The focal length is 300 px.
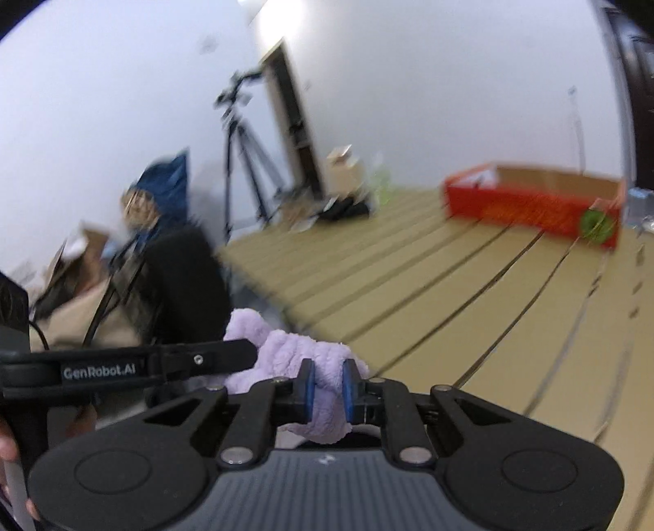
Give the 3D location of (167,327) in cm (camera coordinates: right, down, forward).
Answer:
(-62.4, 12.7, 107.0)

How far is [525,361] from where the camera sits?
204 mm

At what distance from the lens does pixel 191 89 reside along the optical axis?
1.093 metres

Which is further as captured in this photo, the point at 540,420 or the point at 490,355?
the point at 490,355

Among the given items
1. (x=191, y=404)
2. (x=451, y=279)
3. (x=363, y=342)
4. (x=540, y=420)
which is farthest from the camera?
(x=451, y=279)

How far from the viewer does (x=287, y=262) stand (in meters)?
0.527

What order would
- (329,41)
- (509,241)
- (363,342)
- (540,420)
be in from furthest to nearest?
(329,41) → (509,241) → (363,342) → (540,420)

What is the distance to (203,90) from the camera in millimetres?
1125

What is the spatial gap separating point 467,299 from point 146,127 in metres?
1.447

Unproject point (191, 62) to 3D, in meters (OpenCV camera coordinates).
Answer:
(-0.653, -1.120, 1.034)

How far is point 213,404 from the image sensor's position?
0.078 m

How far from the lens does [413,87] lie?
5.472 feet

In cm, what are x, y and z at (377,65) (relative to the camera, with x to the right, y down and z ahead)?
(38.3, -173.6, 178.9)

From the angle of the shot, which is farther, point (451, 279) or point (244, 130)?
point (244, 130)

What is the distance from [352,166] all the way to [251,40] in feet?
3.718

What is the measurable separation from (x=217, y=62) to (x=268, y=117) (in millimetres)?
418

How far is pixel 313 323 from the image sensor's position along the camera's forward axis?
334 millimetres

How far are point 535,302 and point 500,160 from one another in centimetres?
163.4

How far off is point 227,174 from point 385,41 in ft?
5.375

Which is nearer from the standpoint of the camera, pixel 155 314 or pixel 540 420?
pixel 540 420

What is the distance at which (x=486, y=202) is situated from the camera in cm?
44.2

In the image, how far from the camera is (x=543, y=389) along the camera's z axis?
0.574ft

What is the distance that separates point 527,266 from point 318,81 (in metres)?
2.995
